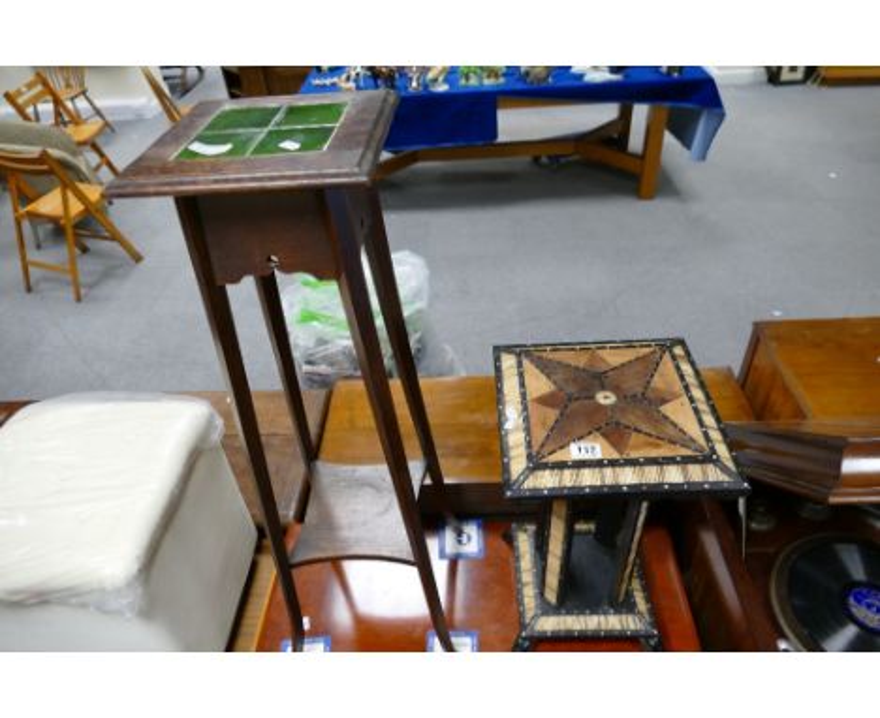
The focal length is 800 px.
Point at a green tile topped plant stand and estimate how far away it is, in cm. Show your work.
Location: (326, 245)
Edges: (247, 98), (446, 647)
Apparent size = sqrt((446 - 247)^2 + (647 - 98)^2) = 584 px
Physical size ≈ 88.2 cm
Depth = focal length * physical size / apparent size = 800 * 88.2 / 584 = 120.8 cm
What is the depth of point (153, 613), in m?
1.396
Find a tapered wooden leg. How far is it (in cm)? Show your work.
Location: (382, 397)
Edges: (330, 190), (446, 649)
Apparent size = sqrt((446 - 330)^2 + (649 - 190)^2) = 473 px
Physical size ≈ 74.4 cm
Depth = focal length * physical size / apparent size = 800 * 74.4 / 473 = 125.8 cm
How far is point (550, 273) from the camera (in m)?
3.327
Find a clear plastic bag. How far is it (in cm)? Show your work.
Location: (331, 322)
Edges: (294, 344), (427, 284)
Apparent size = sqrt((427 - 294)^2 + (344 - 284)^2) = 146 px
Physical size ≈ 43.2 cm
Depth = focal length * physical size / apparent size = 800 * 43.2 / 146 = 236.7 cm
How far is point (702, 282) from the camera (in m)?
3.171
